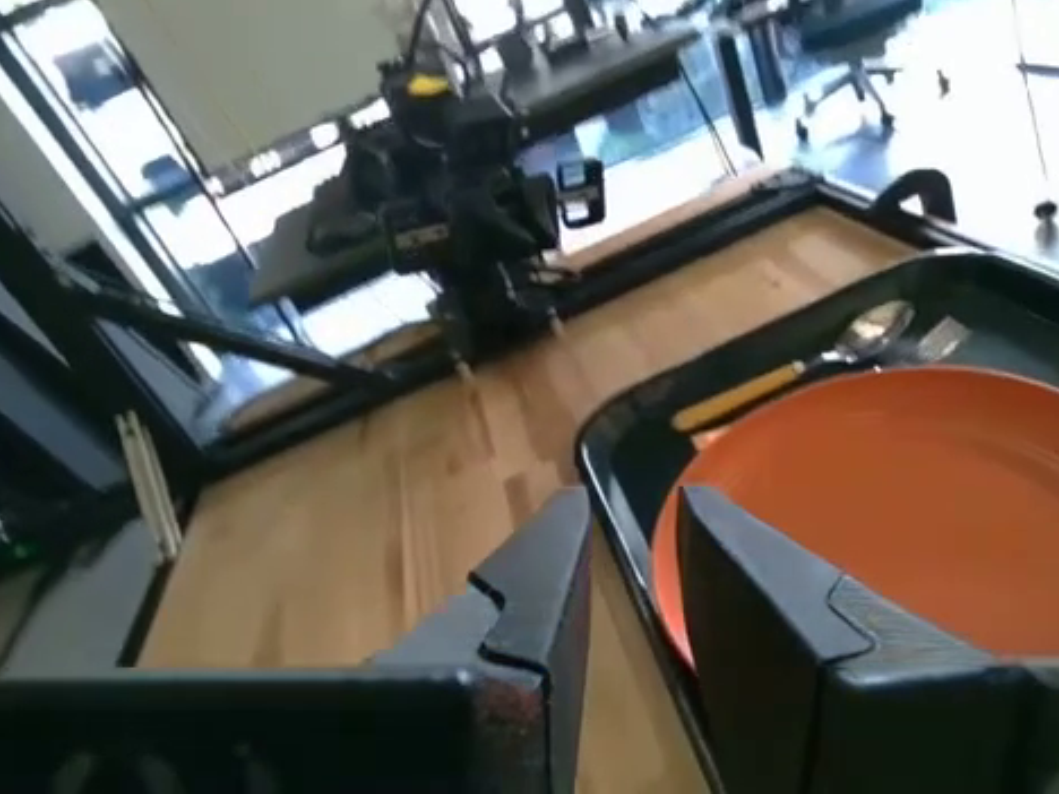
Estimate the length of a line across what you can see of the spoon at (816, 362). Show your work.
Physical span ≈ 18.9 cm
Edges: (685, 433), (913, 311)
Apparent span = sqrt((913 - 685)^2 + (433 - 311)^2) = 259 px
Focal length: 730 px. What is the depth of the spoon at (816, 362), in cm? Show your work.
Distance from the camera = focal length * physical span / apparent span = 730 * 18.9 / 259 = 53.3 cm
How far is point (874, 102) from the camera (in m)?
3.391
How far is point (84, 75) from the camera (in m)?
3.047
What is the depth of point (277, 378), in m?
0.890
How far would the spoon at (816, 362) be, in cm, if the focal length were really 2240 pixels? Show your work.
Distance from the camera = focal length * physical span / apparent span = 2240 * 18.9 / 259 = 163.5 cm
